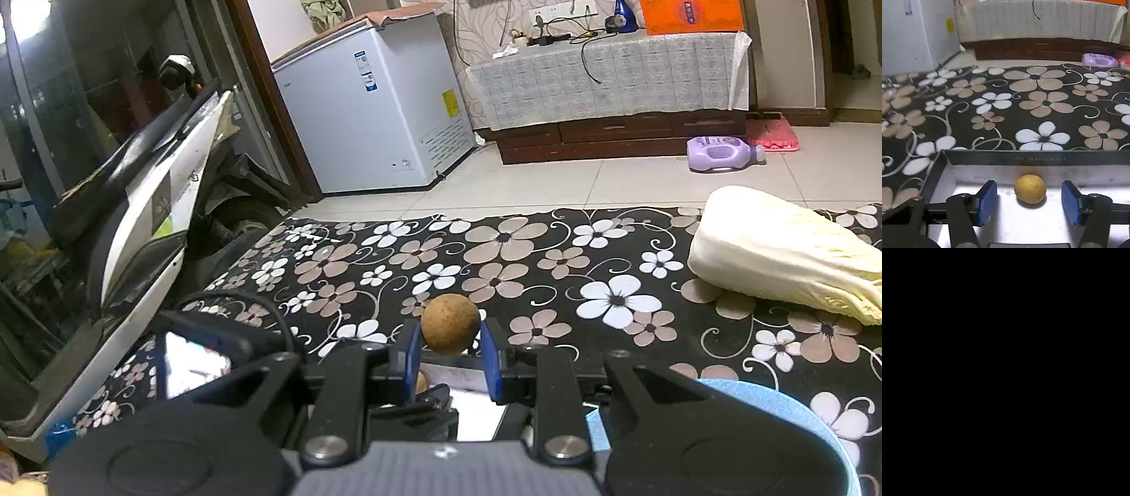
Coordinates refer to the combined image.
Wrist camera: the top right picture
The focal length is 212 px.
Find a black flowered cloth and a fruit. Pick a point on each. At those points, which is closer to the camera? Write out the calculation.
Black flowered cloth: pixel (1035, 106), depth ~ 28.3 cm
Fruit: pixel (1030, 193), depth ~ 15.1 cm
Compare the depths: 15.1 < 28.3
Closer: fruit
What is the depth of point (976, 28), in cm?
150.8
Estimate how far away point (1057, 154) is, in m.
0.151
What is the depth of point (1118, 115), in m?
0.260
